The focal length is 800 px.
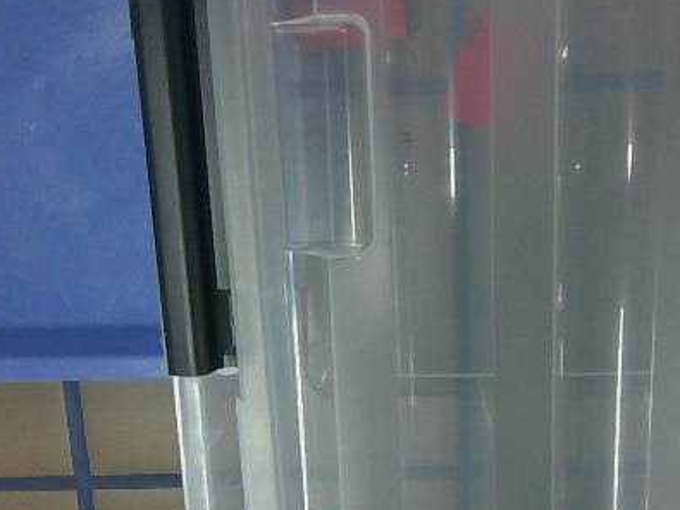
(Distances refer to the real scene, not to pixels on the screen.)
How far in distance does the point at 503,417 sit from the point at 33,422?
31.6 cm

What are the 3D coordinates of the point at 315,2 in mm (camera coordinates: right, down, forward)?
(-8, -90, 290)

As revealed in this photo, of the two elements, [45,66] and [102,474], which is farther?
[102,474]

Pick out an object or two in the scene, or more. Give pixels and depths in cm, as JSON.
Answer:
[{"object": "tray", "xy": [4, 130], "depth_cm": 46.9}]

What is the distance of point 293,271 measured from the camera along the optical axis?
0.31 meters

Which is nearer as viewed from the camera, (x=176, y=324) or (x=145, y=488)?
(x=176, y=324)

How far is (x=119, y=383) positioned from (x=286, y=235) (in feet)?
0.78

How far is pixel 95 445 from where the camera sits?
0.51 metres

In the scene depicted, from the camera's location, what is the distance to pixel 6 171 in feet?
1.55

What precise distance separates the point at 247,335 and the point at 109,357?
19.3 centimetres

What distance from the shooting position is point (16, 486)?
51.6 cm

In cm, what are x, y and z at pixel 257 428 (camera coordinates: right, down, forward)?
(-3.2, 6.8, 31.5)

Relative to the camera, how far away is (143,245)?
47.4 centimetres

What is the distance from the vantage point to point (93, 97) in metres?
0.46

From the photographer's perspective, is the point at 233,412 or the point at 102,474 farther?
the point at 102,474

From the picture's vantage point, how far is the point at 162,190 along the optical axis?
29.1 centimetres

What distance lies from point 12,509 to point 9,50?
0.913 ft

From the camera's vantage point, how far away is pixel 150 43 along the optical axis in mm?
279
